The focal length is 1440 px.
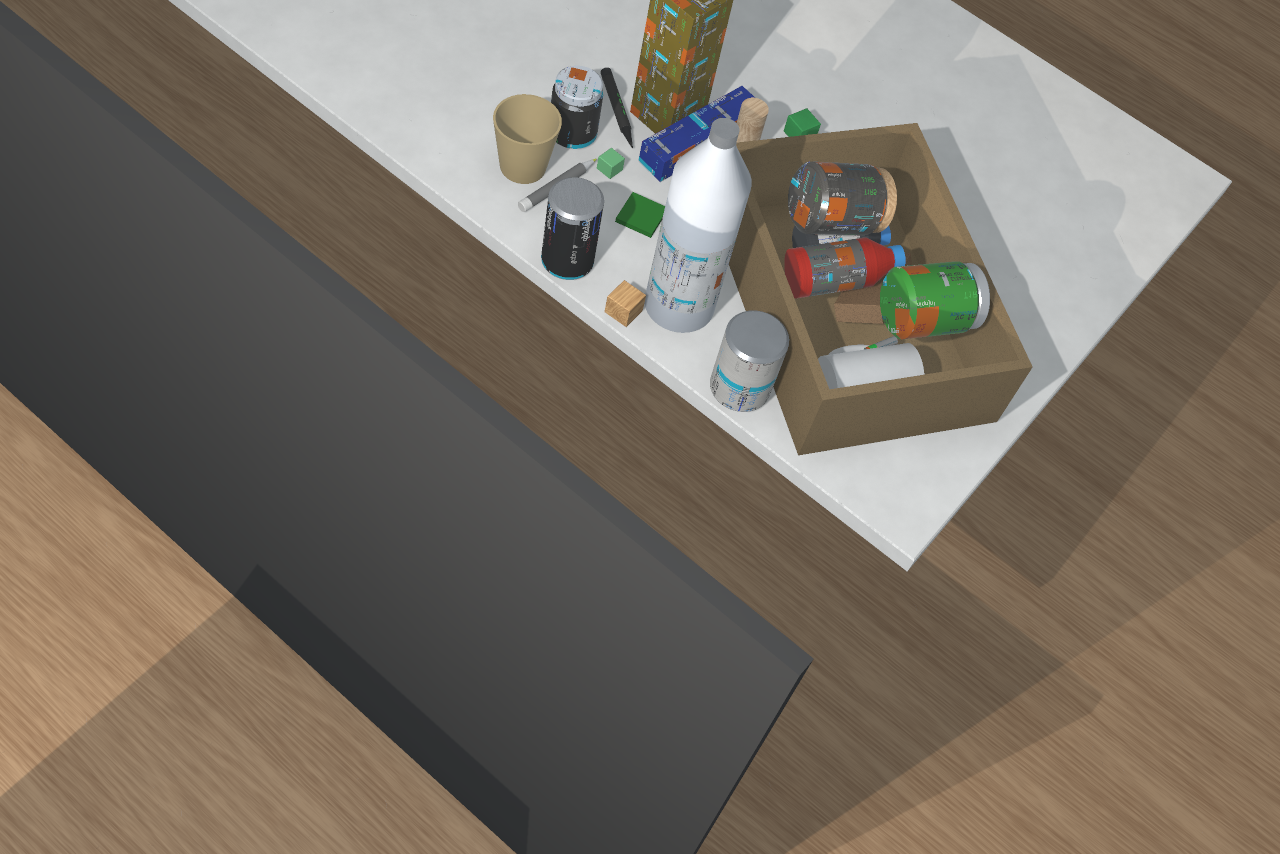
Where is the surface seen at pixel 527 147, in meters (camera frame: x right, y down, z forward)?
(-0.139, -0.345, 1.778)

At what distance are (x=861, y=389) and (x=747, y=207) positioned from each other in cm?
28.0

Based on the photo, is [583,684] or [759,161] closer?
[583,684]

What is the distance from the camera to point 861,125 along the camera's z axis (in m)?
1.990

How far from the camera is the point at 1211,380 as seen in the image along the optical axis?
2.759 metres

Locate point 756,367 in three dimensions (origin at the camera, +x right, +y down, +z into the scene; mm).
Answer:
(132, -67, 1629)

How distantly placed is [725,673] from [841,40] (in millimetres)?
1147

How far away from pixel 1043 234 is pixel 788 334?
479 mm

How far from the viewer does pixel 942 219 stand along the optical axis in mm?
1785

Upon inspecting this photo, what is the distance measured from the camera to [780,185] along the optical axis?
6.081 feet

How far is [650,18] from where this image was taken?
70.85 inches

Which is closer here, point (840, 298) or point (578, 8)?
point (840, 298)

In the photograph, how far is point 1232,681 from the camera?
242.2 cm

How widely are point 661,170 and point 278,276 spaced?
661 mm

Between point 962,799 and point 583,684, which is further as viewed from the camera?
point 962,799

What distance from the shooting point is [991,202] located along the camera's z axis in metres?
1.946

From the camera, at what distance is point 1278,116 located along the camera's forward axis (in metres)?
3.179

